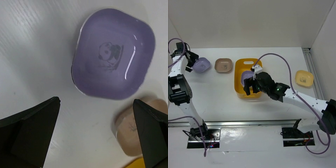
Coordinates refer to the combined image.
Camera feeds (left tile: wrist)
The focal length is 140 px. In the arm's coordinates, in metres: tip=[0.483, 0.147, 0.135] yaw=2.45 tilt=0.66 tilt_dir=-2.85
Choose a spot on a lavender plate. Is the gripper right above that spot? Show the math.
Lavender plate: at (113, 52)
Spot straight below the gripper: (73, 75)
Gap right in the picture ≈ 0.078 m
Gap up in the picture ≈ 0.037 m
Picture right, in the arm's axes = (cos(yaw), sin(yaw)) = (cos(2.45), sin(2.45)) = (-0.770, 0.638)
Picture up, in the arm's axes = (-sin(yaw), cos(yaw)) = (-0.638, -0.770)
Move = gap right · picture right + gap up · picture up = 0.078 · (-0.770, 0.638) + 0.037 · (-0.638, -0.770) = (-0.084, 0.021) m
Target = tip + move = (0.483, 0.147) + (-0.084, 0.021) = (0.399, 0.168) m
Length of the move = √((-0.084)² + 0.021²) = 0.087 m
Lined up (within 0.02 m)? 0.087 ≥ 0.02, so no
